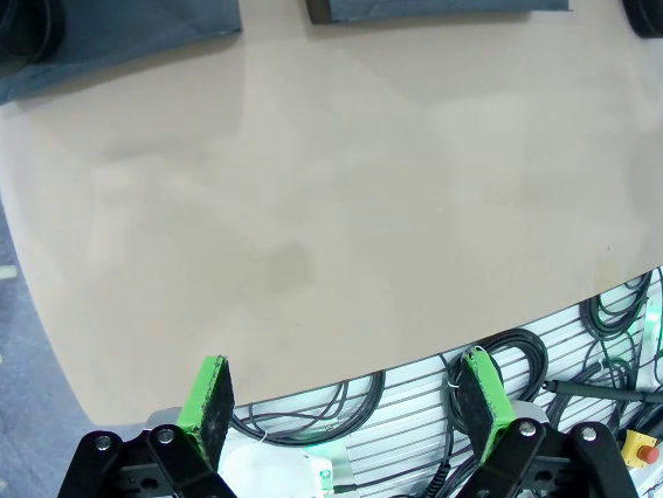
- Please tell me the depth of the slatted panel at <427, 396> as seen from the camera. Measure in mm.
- Approximately 586 millimetres.
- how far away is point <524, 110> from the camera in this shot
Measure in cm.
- Somewhere near 36.1 centimetres.
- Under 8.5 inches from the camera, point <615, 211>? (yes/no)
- no
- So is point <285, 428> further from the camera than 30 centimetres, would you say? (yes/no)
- yes
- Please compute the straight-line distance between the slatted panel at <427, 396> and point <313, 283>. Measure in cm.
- 32.6 centimetres
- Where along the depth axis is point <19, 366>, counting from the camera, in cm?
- 121.2 centimetres from the camera.
